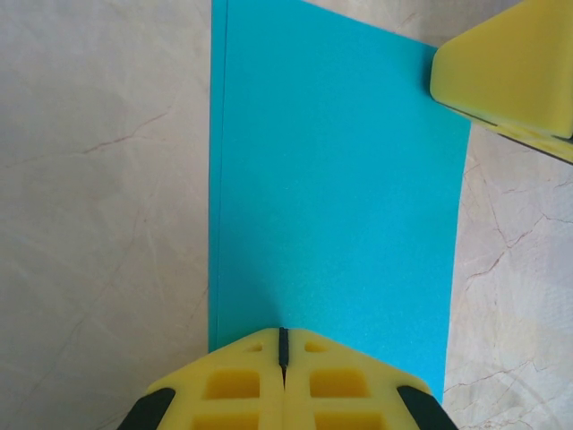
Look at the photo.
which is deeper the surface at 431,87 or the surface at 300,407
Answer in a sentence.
The surface at 431,87 is the farther one.
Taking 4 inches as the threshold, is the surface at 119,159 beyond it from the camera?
No.
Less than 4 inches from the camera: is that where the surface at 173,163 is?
Yes.
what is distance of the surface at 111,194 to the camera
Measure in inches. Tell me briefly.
2.6 inches from the camera.
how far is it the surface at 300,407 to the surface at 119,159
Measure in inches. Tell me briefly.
Looks like 2.2 inches.
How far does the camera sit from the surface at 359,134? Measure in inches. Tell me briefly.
Somewhere near 3.8 inches.
